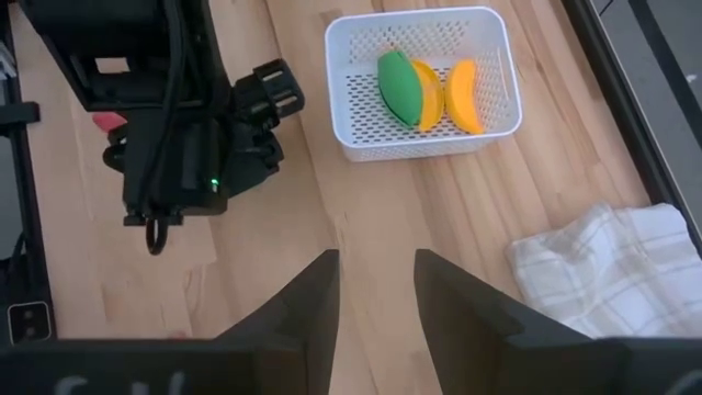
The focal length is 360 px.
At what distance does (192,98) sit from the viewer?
0.209 metres

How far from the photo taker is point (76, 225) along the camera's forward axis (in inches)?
16.72

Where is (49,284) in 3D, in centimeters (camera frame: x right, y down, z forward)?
(-35.0, 9.9, 41.2)

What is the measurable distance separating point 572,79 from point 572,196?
15.8cm

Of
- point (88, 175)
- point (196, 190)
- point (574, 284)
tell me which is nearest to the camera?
point (196, 190)

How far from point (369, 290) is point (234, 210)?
18.7cm

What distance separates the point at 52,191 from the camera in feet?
1.419

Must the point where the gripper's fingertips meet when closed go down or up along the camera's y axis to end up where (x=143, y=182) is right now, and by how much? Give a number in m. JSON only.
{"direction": "up", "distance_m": 0.028}

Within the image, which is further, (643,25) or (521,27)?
(643,25)

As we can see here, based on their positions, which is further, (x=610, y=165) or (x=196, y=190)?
(x=610, y=165)

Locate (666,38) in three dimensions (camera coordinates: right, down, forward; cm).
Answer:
(128.6, -65.2, 142.3)

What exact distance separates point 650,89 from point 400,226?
156.0 centimetres

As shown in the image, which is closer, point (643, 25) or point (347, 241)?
point (347, 241)

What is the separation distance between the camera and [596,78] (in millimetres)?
463

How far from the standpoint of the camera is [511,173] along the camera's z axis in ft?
1.436

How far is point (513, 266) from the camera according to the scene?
1.326 feet

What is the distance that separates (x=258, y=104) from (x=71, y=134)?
28.2cm

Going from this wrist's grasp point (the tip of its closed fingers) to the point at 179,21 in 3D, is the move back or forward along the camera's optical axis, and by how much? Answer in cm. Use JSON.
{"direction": "forward", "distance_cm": 6.1}

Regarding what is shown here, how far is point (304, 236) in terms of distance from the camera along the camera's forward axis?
1.386 feet

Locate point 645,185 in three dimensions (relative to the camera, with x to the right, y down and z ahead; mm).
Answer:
(372, -18, 439)

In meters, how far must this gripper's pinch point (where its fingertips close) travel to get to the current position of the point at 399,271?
0.317

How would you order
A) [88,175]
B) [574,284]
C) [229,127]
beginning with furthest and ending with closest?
[88,175], [574,284], [229,127]

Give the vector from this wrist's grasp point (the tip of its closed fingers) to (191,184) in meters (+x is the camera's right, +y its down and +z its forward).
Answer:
(-0.107, -0.028, 0.110)

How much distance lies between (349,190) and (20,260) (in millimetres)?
390

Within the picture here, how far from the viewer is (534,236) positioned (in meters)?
0.416

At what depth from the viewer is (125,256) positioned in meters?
0.418

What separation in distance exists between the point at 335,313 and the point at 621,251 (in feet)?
1.426
